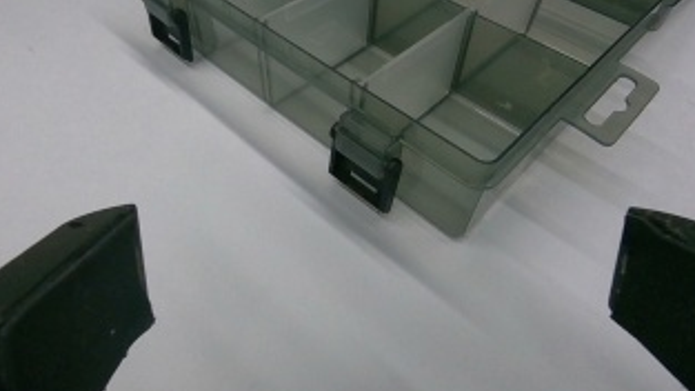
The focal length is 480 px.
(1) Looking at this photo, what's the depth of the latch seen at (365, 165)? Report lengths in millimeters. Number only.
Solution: 158
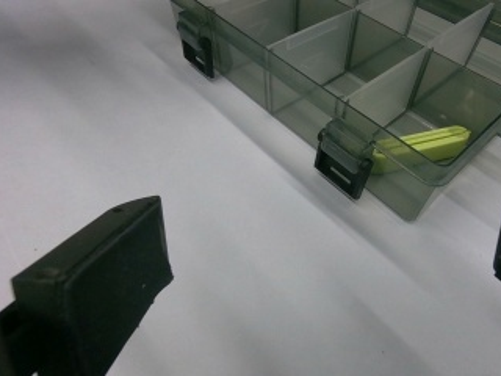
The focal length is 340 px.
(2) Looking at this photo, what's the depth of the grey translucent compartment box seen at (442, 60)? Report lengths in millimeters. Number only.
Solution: 165
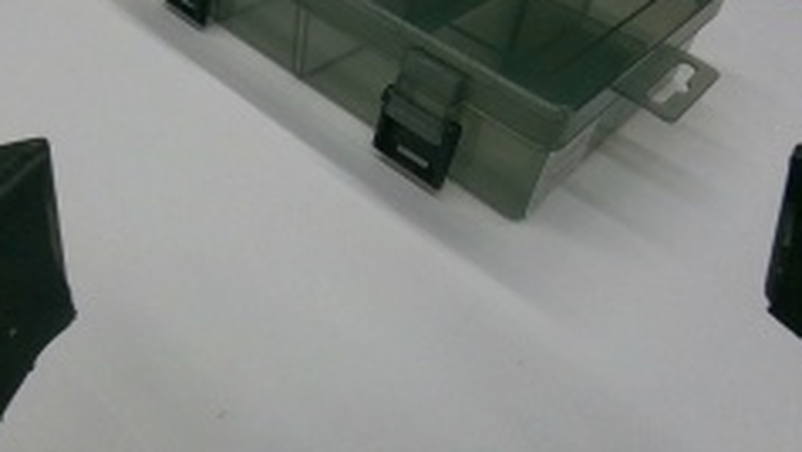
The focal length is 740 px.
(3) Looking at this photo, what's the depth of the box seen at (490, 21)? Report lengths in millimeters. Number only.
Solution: 253
